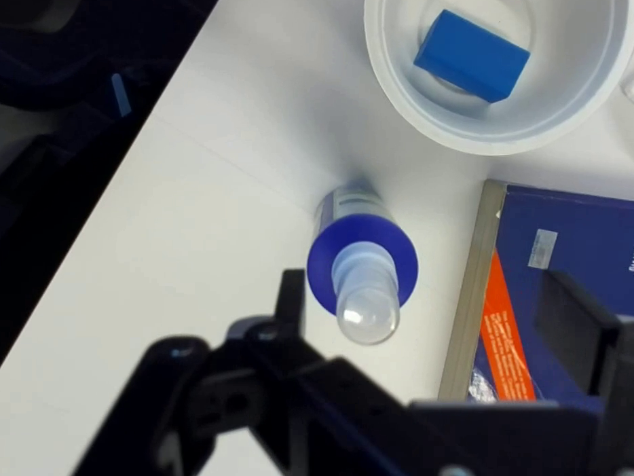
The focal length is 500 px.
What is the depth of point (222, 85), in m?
0.355
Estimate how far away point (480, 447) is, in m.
0.085
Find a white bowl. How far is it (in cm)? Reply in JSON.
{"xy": [495, 142], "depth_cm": 30.1}
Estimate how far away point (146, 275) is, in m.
0.382
